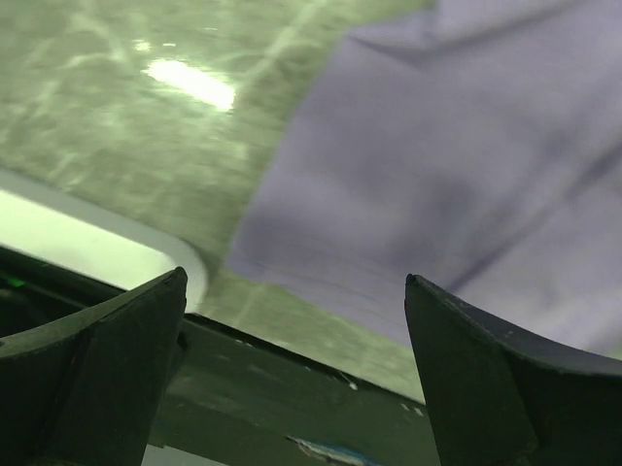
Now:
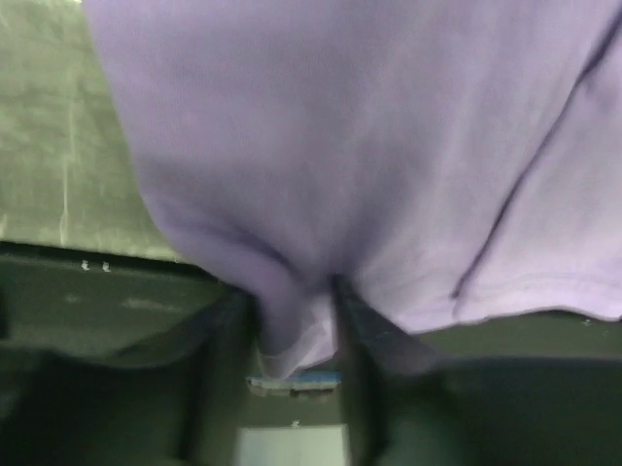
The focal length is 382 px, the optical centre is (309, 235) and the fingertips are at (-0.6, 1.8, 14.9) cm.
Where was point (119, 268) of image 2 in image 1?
[256, 346]
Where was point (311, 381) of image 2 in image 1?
[342, 453]
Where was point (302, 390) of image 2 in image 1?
[334, 459]
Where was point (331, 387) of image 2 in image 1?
[355, 464]
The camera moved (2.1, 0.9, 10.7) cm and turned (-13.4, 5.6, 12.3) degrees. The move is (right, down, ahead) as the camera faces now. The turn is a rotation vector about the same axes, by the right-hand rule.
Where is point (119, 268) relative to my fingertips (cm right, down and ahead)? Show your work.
Match in image 1: (256, 346)
Lens distortion: small
Without the rotation = (256, 346) rotated by (13.4, -5.6, -12.3) degrees = (236, 268)
Parallax in x = 236 - 119 = 117 px
Pixels from centre = 236 - 309 = -73 px
Depth = (focal length * move right - pixels from centre * move ahead) / parallax = (382 * 2.1 - (-73) * 10.7) / 117 = (802.2 - (-781.1)) / 117 = 1583.3 / 117 = 13.5 cm
Right of the camera = (x - centre x) * depth / focal length = (119 - 309) * 13.5 / 382 = -6.7 cm
Down from the camera = (y - centre y) * depth / focal length = (268 - 235) * 13.5 / 382 = 1.2 cm
Offset = (right, down, depth) - fingertips = (-6.7, 1.2, 13.5) - (-0.6, 1.8, 14.9) = (-6.1, -0.6, -1.4) cm
Would closing now pinch that exact spot? no
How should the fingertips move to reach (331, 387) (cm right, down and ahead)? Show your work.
Match in image 1: (355, 464)
Lens distortion: small
Without the rotation = (355, 464) rotated by (13.4, -5.6, -12.3) degrees = (348, 345)
Parallax in y = 345 - 387 = -42 px
Pixels from centre = 345 - 235 = 110 px
Depth = (focal length * move down - pixels from centre * move ahead) / parallax = (382 * 0.9 - 110 * 10.7) / (-42) = (343.8 - 1177) / (-42) = -833.2 / (-42) = 19.8 cm
Right of the camera = (x - centre x) * depth / focal length = (331 - 309) * 19.8 / 382 = 1.1 cm
Down from the camera = (y - centre y) * depth / focal length = (387 - 235) * 19.8 / 382 = 7.9 cm
Offset = (right, down, depth) - fingertips = (1.1, 7.9, 19.8) - (-0.6, 1.8, 14.9) = (1.7, 6.1, 4.9) cm
Would closing now pinch that exact spot? no
